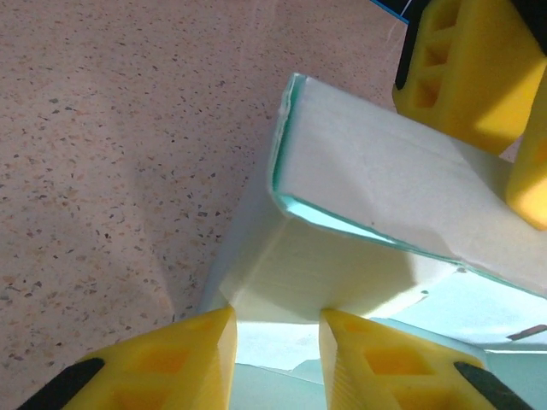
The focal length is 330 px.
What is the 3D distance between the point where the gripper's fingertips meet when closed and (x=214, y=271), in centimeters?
4.7

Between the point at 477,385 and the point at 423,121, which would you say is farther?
the point at 423,121

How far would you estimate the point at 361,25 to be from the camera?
432mm

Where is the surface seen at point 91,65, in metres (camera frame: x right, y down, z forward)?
(-0.116, -0.089, 0.210)

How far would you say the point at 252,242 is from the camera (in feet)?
0.22

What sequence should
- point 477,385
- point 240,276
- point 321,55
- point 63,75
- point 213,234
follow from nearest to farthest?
point 477,385
point 240,276
point 213,234
point 63,75
point 321,55

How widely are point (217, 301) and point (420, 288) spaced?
2.01 inches

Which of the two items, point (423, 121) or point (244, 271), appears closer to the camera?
point (244, 271)

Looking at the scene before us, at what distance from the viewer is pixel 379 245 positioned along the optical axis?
0.06 m

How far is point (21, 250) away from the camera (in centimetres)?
13.0

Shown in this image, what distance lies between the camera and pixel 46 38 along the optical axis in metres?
0.21

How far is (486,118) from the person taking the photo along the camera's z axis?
99 mm

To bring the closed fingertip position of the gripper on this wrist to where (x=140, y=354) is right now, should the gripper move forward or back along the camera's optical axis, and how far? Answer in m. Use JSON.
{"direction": "back", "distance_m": 0.026}

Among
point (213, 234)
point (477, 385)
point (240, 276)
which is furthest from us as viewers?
point (213, 234)

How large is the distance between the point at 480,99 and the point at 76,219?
6.30 inches

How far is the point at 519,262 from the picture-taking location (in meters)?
0.07

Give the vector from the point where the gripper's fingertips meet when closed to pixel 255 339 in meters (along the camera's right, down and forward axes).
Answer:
(-0.007, 0.010, 0.017)

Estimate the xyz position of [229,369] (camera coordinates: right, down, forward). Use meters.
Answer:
(-0.011, 0.042, 0.085)

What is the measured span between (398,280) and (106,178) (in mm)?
145

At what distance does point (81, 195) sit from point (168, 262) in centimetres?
5.2

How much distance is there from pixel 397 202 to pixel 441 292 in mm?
30

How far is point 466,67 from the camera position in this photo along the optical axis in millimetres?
93

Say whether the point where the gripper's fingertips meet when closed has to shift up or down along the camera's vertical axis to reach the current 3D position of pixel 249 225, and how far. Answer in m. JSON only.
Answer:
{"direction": "up", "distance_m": 0.030}

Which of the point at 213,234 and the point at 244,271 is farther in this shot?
the point at 213,234

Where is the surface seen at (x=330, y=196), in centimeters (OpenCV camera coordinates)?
(1.0, -0.2, 6.0)

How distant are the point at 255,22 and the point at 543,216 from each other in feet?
1.06

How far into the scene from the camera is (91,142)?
6.83 inches
